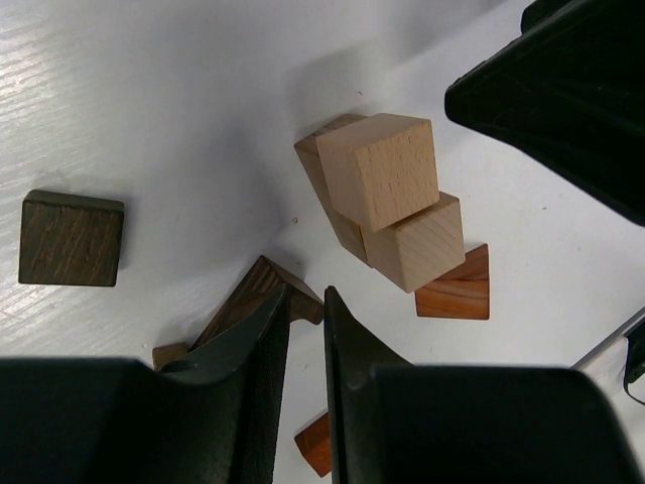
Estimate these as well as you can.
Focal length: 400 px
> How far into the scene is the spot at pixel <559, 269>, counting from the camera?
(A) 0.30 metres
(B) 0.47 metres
(A)
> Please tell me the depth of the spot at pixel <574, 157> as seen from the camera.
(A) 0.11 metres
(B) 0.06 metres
(A)
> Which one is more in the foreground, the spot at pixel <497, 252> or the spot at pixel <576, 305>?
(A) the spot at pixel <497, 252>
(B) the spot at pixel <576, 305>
(A)
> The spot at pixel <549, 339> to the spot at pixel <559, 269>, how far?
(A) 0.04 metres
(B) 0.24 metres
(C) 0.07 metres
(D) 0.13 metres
(C)
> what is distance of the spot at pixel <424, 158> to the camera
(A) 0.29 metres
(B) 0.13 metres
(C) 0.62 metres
(B)
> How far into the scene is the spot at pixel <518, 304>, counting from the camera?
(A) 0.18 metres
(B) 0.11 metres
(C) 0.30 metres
(C)
